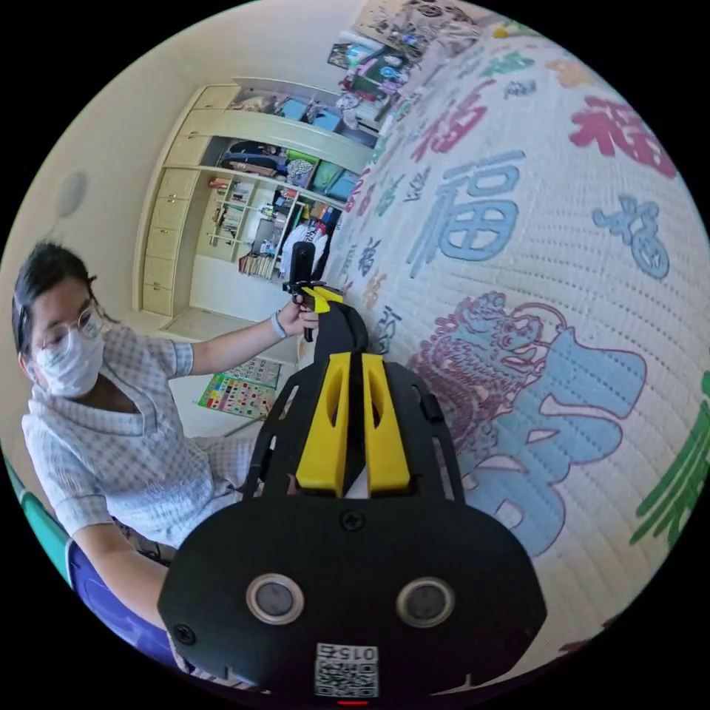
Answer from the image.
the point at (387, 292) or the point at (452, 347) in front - the point at (452, 347)
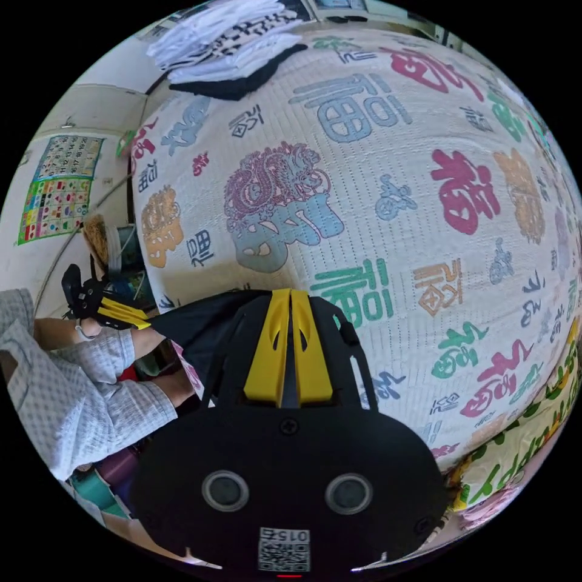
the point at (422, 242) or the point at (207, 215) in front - the point at (422, 242)
